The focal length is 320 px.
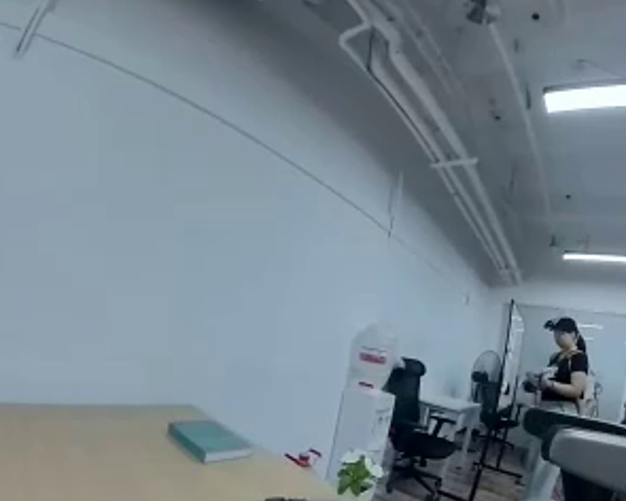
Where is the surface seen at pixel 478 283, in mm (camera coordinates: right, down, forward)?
(2483, 391, 4658)

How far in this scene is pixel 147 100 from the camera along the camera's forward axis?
1266 millimetres

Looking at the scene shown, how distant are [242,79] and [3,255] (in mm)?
1363

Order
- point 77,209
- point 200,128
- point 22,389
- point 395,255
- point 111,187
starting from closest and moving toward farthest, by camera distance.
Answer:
point 22,389, point 77,209, point 111,187, point 200,128, point 395,255

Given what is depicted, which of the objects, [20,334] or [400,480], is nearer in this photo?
[20,334]

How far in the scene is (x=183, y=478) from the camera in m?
0.554

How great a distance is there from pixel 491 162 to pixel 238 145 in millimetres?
3336

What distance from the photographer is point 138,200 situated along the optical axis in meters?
1.201

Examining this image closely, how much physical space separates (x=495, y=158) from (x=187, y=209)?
3684 mm

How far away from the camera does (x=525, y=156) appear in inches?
140.56

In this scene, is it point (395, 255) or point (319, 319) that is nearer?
point (319, 319)

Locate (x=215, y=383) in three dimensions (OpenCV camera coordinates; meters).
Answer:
(-0.454, 0.600, 1.350)

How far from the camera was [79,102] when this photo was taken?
1057mm

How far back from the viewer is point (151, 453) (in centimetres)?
64.7

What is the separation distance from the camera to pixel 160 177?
4.199 ft

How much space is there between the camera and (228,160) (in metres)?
1.542

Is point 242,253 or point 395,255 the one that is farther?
point 395,255

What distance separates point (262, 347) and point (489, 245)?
10.966 ft

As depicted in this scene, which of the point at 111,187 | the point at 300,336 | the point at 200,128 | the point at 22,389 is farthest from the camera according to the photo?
the point at 300,336

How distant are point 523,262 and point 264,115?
4.890 m

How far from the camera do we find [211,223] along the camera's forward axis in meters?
1.440

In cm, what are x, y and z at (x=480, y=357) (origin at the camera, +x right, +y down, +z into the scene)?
(258.9, 148.9, 446.6)

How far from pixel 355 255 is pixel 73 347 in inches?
69.84
